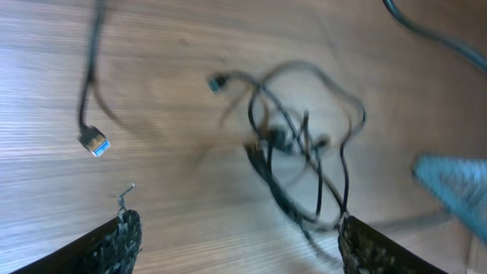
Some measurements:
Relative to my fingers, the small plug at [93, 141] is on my left.
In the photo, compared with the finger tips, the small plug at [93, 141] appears higher.
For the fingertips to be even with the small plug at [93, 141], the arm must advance 15.6 cm.
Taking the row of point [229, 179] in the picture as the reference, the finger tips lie below it.
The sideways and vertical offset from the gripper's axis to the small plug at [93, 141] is 15.5 cm left and 4.3 cm down.
